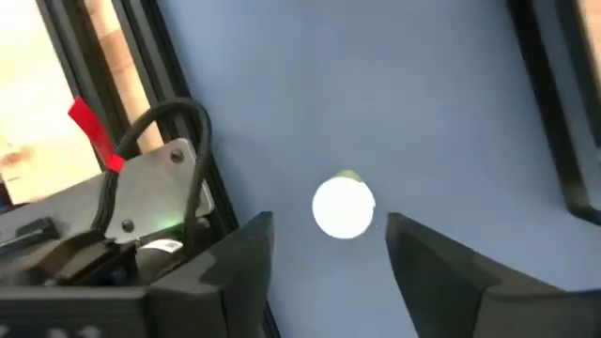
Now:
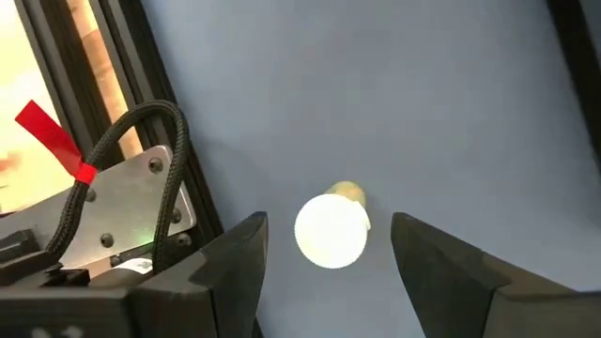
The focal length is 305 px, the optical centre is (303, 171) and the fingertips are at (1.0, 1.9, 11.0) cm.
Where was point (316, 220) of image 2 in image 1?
[329, 200]
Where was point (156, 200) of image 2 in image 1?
[178, 188]
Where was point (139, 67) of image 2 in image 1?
[161, 66]
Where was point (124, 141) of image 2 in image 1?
[144, 133]
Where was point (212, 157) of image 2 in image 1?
[225, 149]
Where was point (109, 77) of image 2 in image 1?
[127, 74]
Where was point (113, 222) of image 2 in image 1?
[134, 208]
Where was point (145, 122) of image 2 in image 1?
[165, 117]
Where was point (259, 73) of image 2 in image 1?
[269, 73]
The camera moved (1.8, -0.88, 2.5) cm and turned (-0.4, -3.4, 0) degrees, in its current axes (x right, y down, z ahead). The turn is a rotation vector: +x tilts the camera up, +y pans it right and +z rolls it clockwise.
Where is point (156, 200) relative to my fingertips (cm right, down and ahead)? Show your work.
Match in image 1: (178, 188)
Lens distortion: small
Without the rotation = (178, 188) rotated by (0.4, 3.4, 0) degrees = (199, 186)
Disparity in x = 199 - 156 = 43 px
Pixels from centre = 199 - 303 = -104 px
Depth = (focal length * move right - pixels from centre * move ahead) / disparity = (305 * 1.8 - (-104) * 2.5) / 43 = (549 - (-260)) / 43 = 809 / 43 = 18.8 cm
Right of the camera = (x - centre x) * depth / focal length = (156 - 303) * 18.8 / 305 = -9.1 cm
Down from the camera = (y - centre y) * depth / focal length = (200 - 171) * 18.8 / 305 = 1.8 cm
From the fingertips = (right, down, depth) - fingertips = (-9.1, 1.8, 18.8) - (1.0, 1.9, 11.0) = (-10.1, -0.1, 7.8) cm
Between the fingers? no
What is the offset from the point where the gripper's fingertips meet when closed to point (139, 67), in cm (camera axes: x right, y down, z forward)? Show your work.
Match in image 1: (161, 66)
Lens distortion: small
Without the rotation = (161, 66) rotated by (0.4, 3.4, 0) degrees = (182, 66)
Disparity in x = 182 - 139 = 43 px
Pixels from centre = 182 - 303 = -121 px
Depth = (focal length * move right - pixels from centre * move ahead) / disparity = (305 * 1.8 - (-121) * 2.5) / 43 = (549 - (-302.5)) / 43 = 851.5 / 43 = 19.8 cm
Right of the camera ≈ -10.8 cm
Down from the camera ≈ -6.9 cm
From the fingertips = (right, down, depth) - fingertips = (-10.8, -6.9, 19.8) - (1.0, 1.9, 11.0) = (-11.8, -8.8, 8.8) cm
Between the fingers? no
